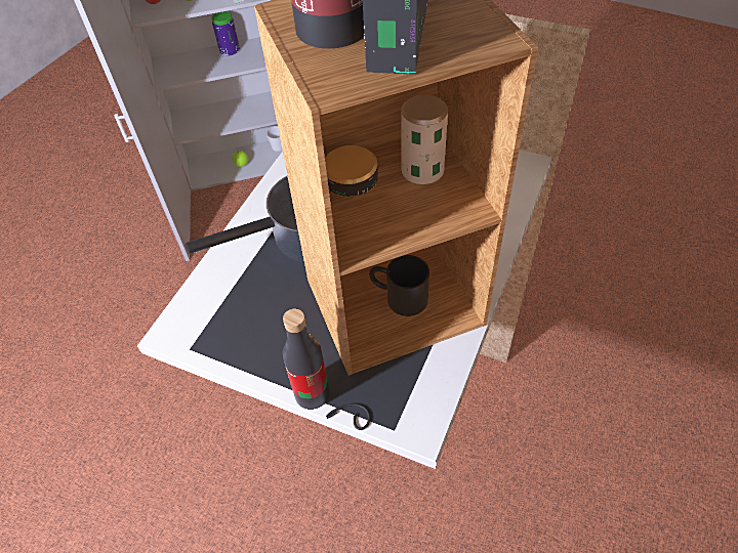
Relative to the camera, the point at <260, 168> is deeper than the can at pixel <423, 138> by 183.0 centimetres.
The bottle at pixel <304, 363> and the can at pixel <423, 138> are 37.1 centimetres apart.
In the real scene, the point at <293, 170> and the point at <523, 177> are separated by 63.6 centimetres, point to point.
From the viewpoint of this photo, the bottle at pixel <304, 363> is 95.9 centimetres away.
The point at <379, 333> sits 115.1 centimetres from the camera.
